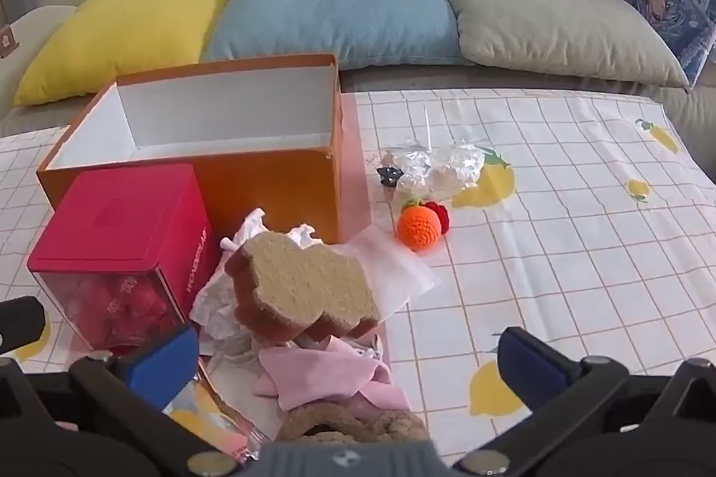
**Question:** Could you estimate the x, y, z coordinates of the brown sponge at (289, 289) relative to the camera? I'd like them in inches, and the axes are x right, y down, z forward.
**Answer:** -1.6, 1.8, 12.1

**Question:** how far is the red lid from the camera along each axis (x right, y down, z forward)? give three numbers in inches.
**Answer:** -6.9, 0.0, 12.4

**Question:** quick one: x, y, z of the orange knitted ball from the camera in inches? axes x right, y down, z forward.
**Answer:** 2.4, 0.3, 16.6

